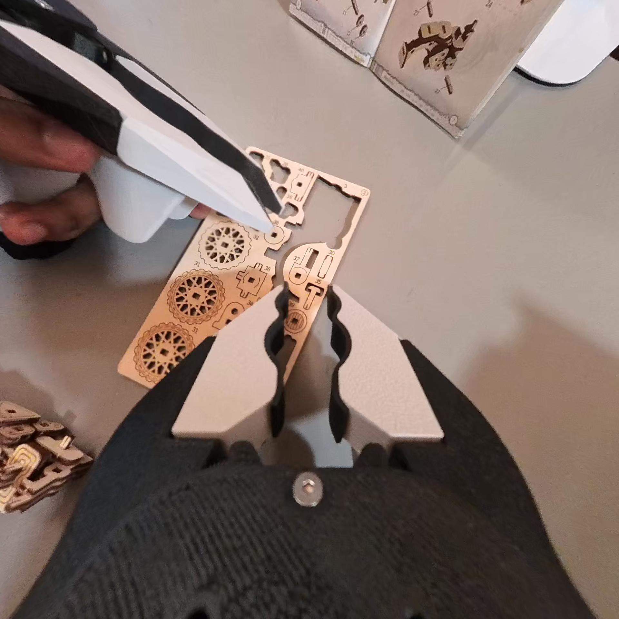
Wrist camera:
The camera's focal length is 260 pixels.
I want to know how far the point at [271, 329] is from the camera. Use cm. 9.9cm
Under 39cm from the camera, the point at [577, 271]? Yes
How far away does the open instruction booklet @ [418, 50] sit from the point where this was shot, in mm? 170mm
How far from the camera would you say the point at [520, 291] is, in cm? 15.6cm
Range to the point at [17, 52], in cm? 7.5cm
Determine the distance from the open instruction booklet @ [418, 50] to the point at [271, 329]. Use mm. 209mm
